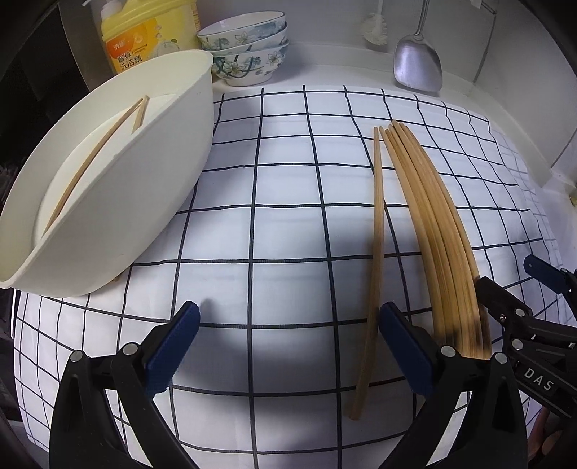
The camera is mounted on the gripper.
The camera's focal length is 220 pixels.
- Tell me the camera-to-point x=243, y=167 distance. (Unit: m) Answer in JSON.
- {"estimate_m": 0.165}
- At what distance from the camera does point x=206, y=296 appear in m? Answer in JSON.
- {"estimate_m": 0.121}
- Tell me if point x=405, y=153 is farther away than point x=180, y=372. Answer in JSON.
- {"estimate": true}
